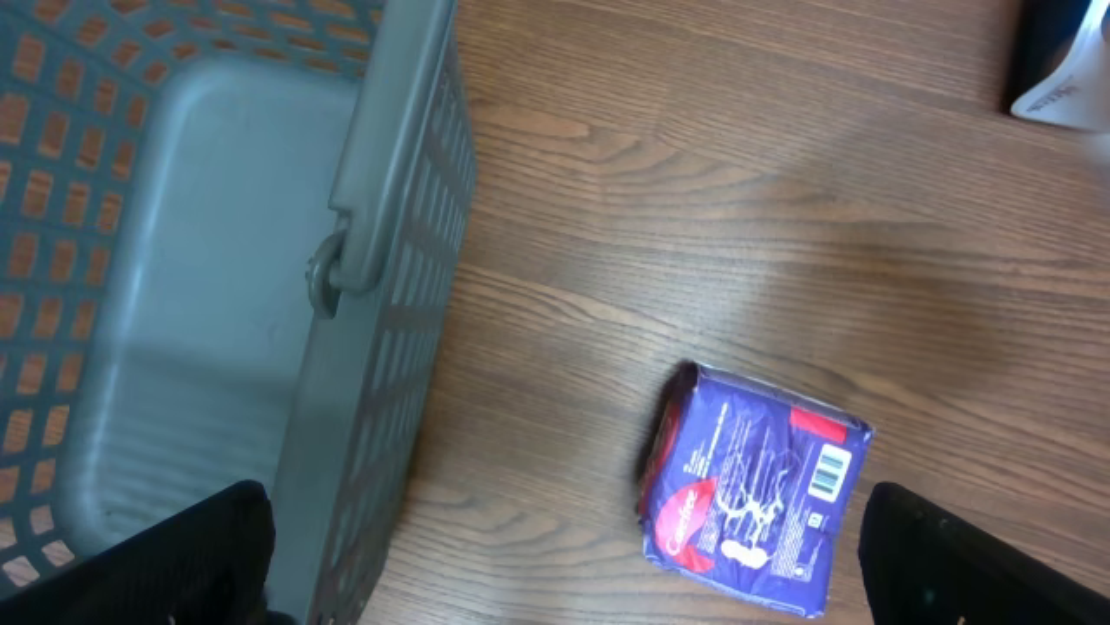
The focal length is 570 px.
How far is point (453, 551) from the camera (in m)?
0.410
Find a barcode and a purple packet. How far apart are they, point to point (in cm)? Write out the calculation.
Barcode: pixel (835, 460), depth ≈ 34.7 cm
Purple packet: pixel (760, 450), depth ≈ 34.7 cm
Difference in the image plane ≈ 4.7 cm
Depth difference = 34.7 - 34.7 = 0.0 cm
Total distance = sqrt(difference in the image plane^2 + depth difference^2) = sqrt(4.7^2 + 0.0^2) = 4.7 cm
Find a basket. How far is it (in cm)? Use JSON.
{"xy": [210, 118], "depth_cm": 41.7}
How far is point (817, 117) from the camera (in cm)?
41.1
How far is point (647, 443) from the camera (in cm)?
40.7
